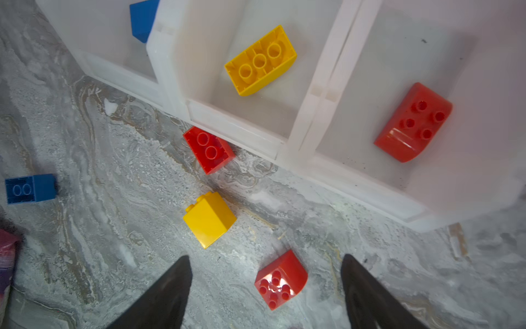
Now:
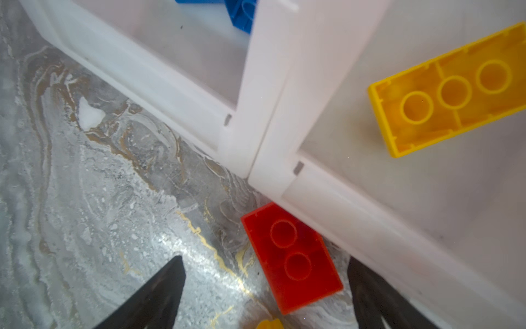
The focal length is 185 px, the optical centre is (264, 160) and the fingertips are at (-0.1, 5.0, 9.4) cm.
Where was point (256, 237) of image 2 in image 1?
[191, 142]
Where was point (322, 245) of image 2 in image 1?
[220, 141]
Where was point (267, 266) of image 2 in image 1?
[197, 154]
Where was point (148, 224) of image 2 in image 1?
[147, 157]
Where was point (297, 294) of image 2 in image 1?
[212, 165]
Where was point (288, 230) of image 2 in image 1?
[204, 137]
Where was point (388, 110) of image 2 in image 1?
[233, 74]
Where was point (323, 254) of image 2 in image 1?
[220, 145]
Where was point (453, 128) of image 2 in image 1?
[260, 76]
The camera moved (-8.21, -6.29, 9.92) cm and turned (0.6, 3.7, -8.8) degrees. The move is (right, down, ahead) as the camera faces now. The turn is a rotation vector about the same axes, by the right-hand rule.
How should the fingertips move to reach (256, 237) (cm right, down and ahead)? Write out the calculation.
In image 1: (191, 142)
Lens distortion: small, but non-square pixels can throw off triangulation
Depth by eye ≈ 9.0 cm
Right of the camera ≈ -0.4 cm
Down from the camera ≈ 3.5 cm
Offset = (right, down, depth) − fingertips = (-0.4, 3.5, 9.0) − (-0.1, 5.0, 9.4) = (-0.3, -1.5, -0.4) cm
Between the fingers? maybe
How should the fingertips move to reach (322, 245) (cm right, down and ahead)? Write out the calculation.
In image 1: (220, 141)
Lens distortion: small
Without the rotation = (220, 141) rotated by (-0.6, -3.7, 8.8) degrees = (211, 135)
Disparity in x = 211 − 322 = -111 px
Pixels from centre = 211 − 264 = -53 px
Depth = (focal length × move right − pixels from centre × move ahead) ÷ disparity = (185 × (-8.21) − (-53) × 9.92) ÷ (-111) = (-1518.85 − (-525.76)) ÷ (-111) = -993.09 ÷ (-111) = 8.9 cm
Right of the camera ≈ 2.8 cm
Down from the camera ≈ 3.9 cm
Offset = (right, down, depth) − fingertips = (2.8, 3.9, 8.9) − (-0.1, 5.0, 9.4) = (2.9, -1.1, -0.5) cm
Between the fingers? maybe
